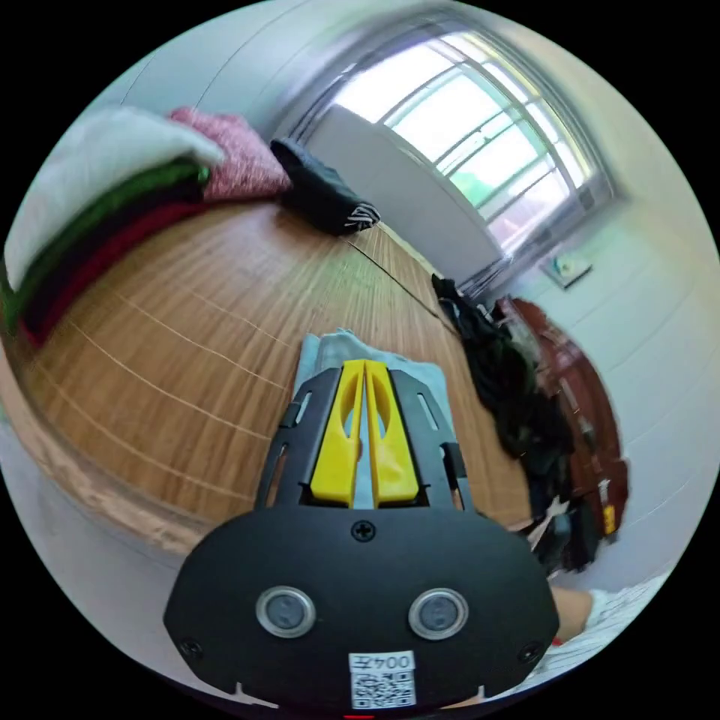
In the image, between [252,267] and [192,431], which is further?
[252,267]

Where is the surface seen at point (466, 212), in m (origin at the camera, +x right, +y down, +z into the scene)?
(1.697, -2.605, 2.725)

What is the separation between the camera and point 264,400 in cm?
37.0

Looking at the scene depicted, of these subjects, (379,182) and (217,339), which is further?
(379,182)

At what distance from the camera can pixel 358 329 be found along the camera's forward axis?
0.69m

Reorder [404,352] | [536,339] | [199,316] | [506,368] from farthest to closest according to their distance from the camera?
[536,339]
[506,368]
[404,352]
[199,316]

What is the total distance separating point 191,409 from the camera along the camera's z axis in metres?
0.27

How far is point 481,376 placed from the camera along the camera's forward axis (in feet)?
4.12

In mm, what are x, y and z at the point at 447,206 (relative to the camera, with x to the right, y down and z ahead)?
(1348, -2639, 2697)

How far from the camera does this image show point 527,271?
3095 mm

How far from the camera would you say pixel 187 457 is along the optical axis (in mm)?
232

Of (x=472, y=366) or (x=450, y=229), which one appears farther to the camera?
(x=450, y=229)

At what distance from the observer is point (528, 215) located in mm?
2526

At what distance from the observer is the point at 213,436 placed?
278mm

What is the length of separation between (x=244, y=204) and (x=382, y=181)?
9.672ft

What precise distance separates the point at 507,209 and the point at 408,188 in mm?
1862

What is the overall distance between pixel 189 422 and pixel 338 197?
1.02 m

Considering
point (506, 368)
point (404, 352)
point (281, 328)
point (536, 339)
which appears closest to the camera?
point (281, 328)

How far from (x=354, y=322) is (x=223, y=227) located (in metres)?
0.56

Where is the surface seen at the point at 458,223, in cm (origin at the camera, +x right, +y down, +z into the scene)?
(158.8, -245.6, 287.3)

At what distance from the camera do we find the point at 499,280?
3.48 metres

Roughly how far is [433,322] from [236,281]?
1078 millimetres

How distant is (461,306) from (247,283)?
5.131 feet
